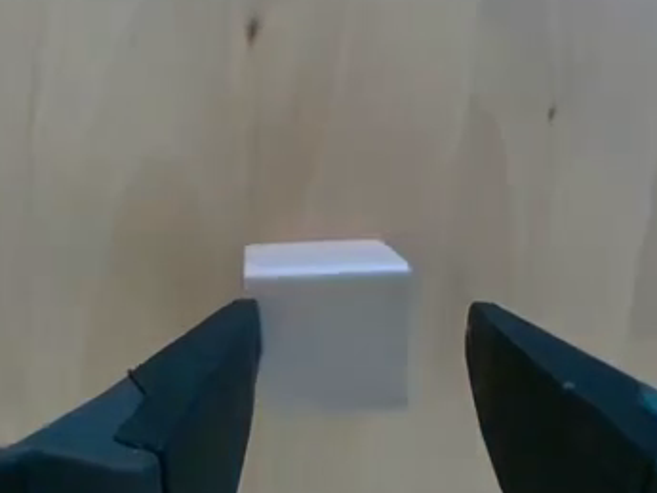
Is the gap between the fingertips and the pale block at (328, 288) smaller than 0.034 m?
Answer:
Yes.
